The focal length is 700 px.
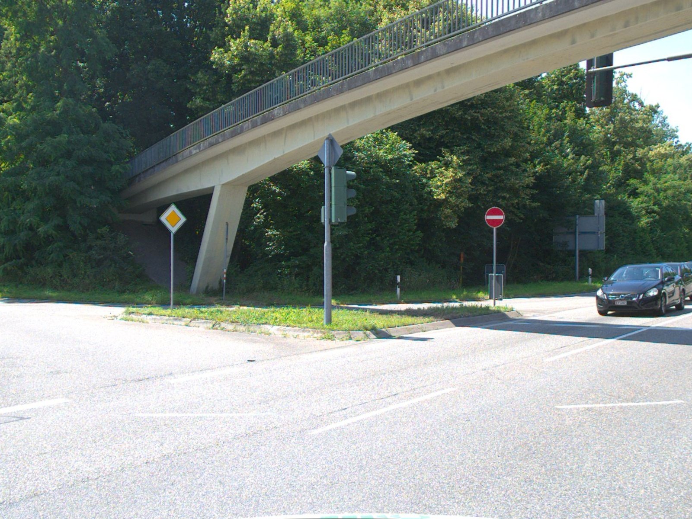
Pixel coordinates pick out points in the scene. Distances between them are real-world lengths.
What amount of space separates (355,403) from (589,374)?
143 inches

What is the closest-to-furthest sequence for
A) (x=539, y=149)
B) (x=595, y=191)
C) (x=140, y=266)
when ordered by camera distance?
(x=140, y=266), (x=539, y=149), (x=595, y=191)

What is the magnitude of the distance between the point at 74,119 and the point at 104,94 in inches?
336

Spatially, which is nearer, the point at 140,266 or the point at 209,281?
the point at 209,281

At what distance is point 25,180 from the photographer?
29.9 metres

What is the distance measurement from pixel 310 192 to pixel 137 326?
1324cm

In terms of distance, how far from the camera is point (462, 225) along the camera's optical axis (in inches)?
1507

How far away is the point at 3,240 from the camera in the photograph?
98.5 feet

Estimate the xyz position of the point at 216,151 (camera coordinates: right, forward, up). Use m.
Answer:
(-5.03, 26.95, 3.97)

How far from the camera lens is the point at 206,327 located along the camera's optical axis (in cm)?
1716

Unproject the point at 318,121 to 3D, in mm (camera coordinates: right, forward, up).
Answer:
(-876, 21959, 4135)

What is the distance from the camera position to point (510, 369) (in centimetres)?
1023

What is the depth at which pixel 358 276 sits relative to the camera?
30853 mm

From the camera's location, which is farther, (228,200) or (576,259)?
(576,259)

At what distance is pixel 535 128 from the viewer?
1684 inches

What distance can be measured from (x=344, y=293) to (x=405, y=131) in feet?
34.7

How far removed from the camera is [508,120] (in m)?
37.8

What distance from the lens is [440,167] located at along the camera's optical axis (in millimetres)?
33870

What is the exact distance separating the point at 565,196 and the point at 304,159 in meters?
23.7

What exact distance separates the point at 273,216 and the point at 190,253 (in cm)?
587

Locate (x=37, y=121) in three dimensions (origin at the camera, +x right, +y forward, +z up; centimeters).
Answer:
(-1331, 3001, 567)

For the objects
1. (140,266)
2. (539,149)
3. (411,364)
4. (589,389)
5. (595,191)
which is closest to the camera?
(589,389)

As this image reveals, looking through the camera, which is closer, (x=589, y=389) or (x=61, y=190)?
(x=589, y=389)
